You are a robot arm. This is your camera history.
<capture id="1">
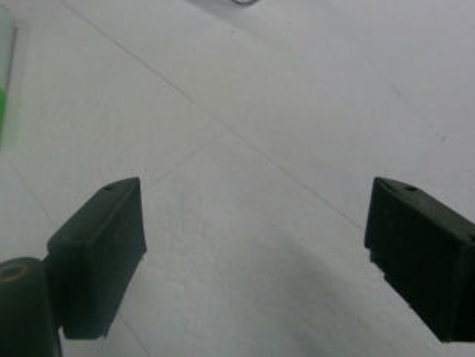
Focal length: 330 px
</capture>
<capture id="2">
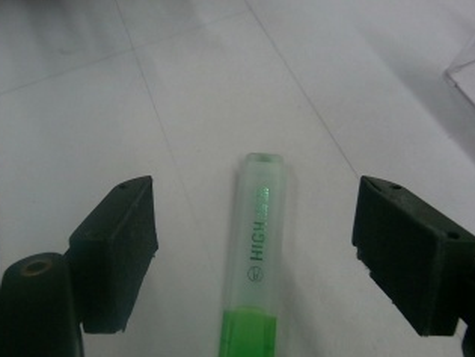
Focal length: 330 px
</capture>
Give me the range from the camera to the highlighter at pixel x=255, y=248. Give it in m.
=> around 0.155 m
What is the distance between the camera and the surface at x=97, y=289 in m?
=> around 0.068 m
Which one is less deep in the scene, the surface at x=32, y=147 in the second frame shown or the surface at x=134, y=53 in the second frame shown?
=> the surface at x=32, y=147 in the second frame shown
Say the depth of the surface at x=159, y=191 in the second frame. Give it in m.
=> around 0.186 m
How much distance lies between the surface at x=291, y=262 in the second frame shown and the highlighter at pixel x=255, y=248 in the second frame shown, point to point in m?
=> around 0.023 m
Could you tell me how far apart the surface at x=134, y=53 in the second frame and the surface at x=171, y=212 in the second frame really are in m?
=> around 0.125 m
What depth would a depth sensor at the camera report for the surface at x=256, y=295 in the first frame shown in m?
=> around 0.126 m
